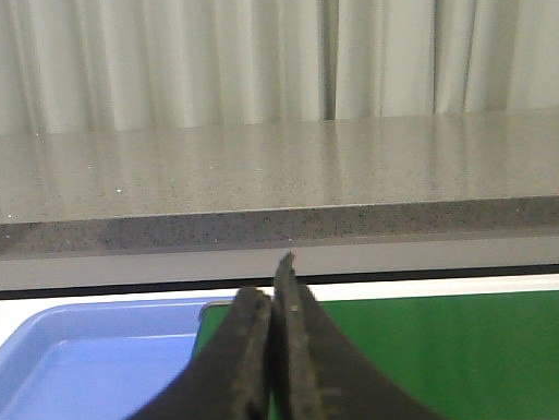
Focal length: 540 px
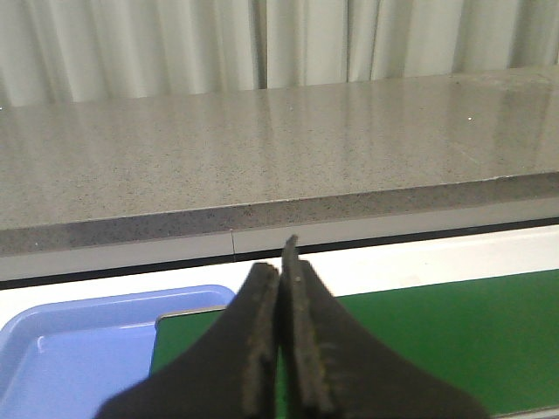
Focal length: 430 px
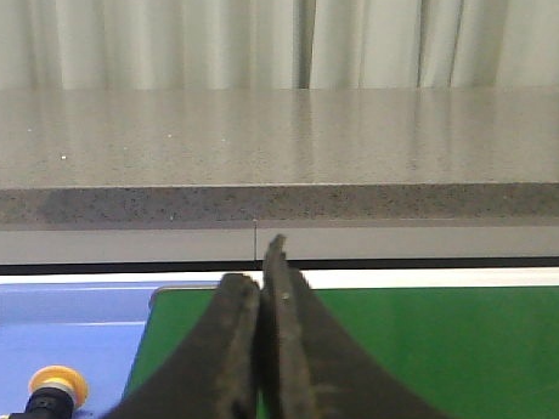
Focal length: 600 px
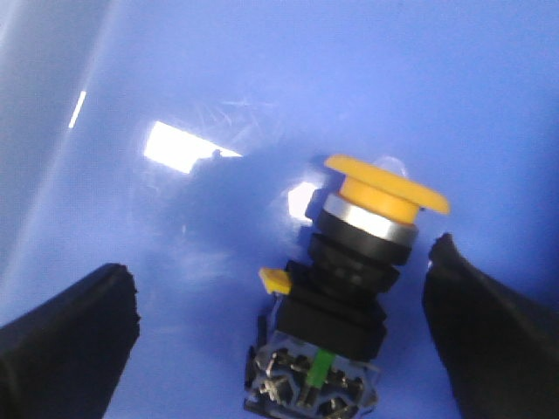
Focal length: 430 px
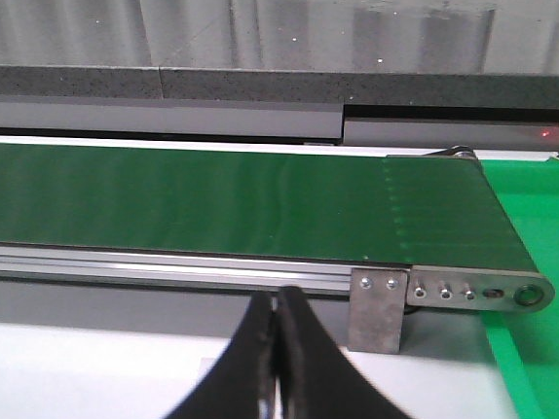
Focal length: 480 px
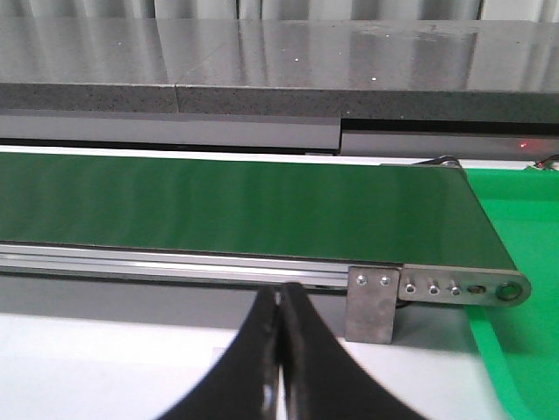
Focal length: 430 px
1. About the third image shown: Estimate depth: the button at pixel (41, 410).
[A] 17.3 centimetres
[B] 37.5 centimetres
[B]
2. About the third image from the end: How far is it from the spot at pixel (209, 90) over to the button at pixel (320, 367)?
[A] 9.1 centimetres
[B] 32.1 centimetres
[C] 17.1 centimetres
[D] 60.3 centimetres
[A]
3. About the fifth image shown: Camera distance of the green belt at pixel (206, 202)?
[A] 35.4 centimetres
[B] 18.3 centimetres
[A]
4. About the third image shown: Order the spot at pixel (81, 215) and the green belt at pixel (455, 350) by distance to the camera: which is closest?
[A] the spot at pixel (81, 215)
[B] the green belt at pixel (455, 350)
[B]
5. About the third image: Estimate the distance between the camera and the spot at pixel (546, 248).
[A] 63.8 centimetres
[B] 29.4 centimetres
[A]
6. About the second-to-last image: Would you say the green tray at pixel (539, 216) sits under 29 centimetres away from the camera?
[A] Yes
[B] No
[B]
